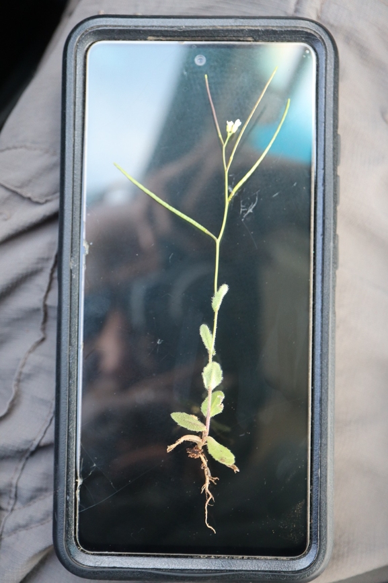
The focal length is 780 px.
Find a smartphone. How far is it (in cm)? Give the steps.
Location: (196, 299)
Opposite edges: (191, 577), (204, 20)
Size in pixels = sqrt((204 - 191)^2 + (577 - 20)^2) = 557 px
True size ≈ 16.6 cm
Distance = focal length * true size / size in pixels = 780 * 16.6 / 557 = 23.2 cm
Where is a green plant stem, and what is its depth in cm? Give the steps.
Location: (216, 279)
Opposite edges: (205, 437), (229, 133)
Size in pixels = sqrt((229 - 205)^2 + (437 - 133)^2) = 305 px
True size ≈ 9.1 cm
Distance = focal length * true size / size in pixels = 780 * 9.1 / 305 = 23.3 cm
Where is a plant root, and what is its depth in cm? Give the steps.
Location: (208, 478)
Opposite edges: (198, 445), (214, 534)
Size in pixels = sqrt((214 - 198)^2 + (534 - 445)^2) = 90 px
True size ≈ 2.7 cm
Distance = focal length * true size / size in pixels = 780 * 2.7 / 90 = 23.4 cm
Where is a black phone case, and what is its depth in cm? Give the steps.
Location: (320, 302)
Opposite edges: (191, 577), (207, 19)
Size in pixels = sqrt((207 - 191)^2 + (577 - 19)^2) = 558 px
True size ≈ 16.5 cm
Distance = focal length * true size / size in pixels = 780 * 16.5 / 558 = 23.1 cm
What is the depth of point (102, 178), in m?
0.233
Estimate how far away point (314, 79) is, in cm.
23.1
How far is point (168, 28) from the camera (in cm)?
23.0
